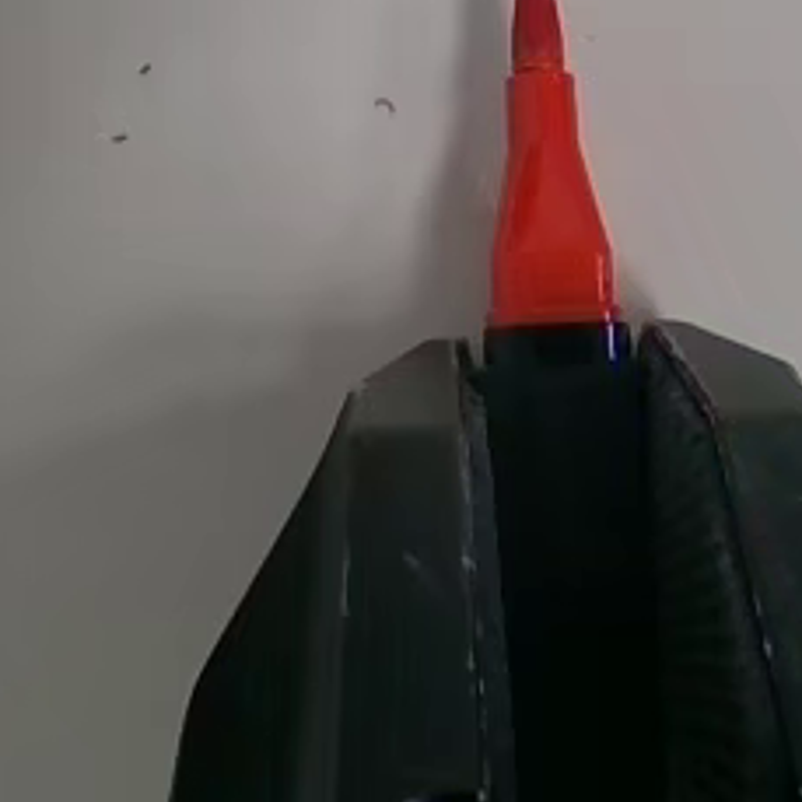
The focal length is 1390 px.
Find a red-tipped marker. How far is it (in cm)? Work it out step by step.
Pixel: (551, 243)
Edge pixels: (555, 1), (555, 323)
Size in pixels = 323 - 1 = 322 px
Real size ≈ 2.4 cm
Distance = focal length * real size / size in pixels = 1390 * 2.4 / 322 = 10.4 cm
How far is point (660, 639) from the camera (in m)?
0.089
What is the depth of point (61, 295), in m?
0.101
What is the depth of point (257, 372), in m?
0.100
